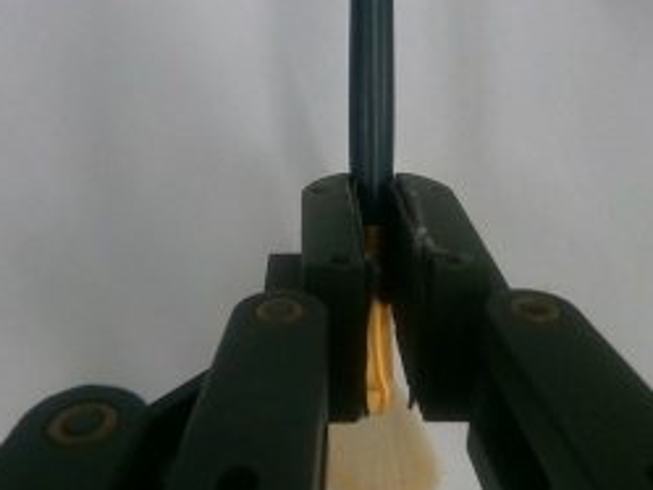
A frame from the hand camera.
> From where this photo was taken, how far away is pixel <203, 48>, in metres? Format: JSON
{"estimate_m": 0.139}
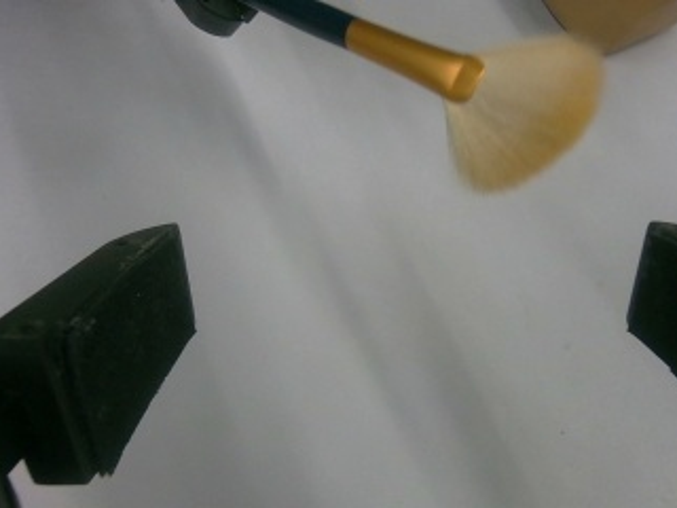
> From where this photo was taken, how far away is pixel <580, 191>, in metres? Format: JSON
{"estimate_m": 0.188}
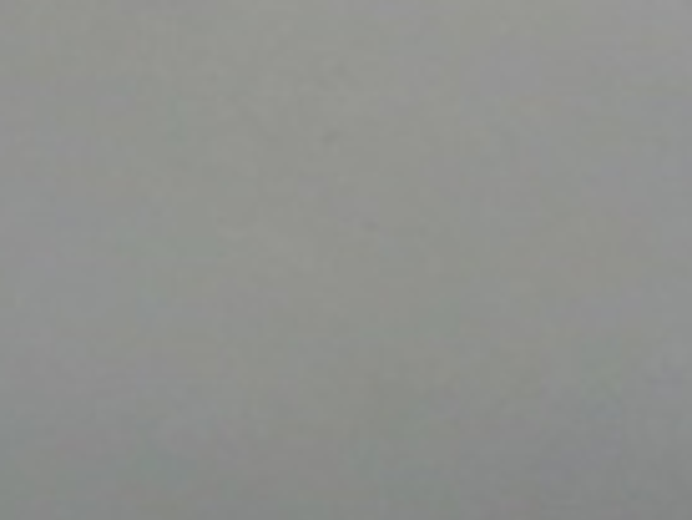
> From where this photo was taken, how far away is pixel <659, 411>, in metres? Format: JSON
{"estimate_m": 0.232}
